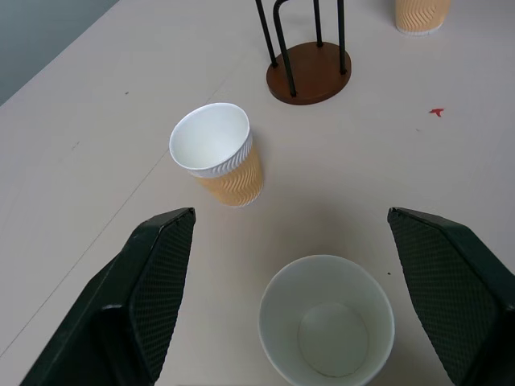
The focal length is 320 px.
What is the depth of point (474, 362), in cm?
6.5
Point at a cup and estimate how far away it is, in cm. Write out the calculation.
Position in the image: (212, 144)
Opposite edges: (201, 107), (229, 205)
Apparent span = √((229 - 201)² + (205 - 107)²) = 102 px
Physical span ≈ 9.7 cm
Depth = focal length · physical span / apparent span = 320 · 9.7 / 102 = 30.4 cm
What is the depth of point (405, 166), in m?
0.296
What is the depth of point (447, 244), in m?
0.072
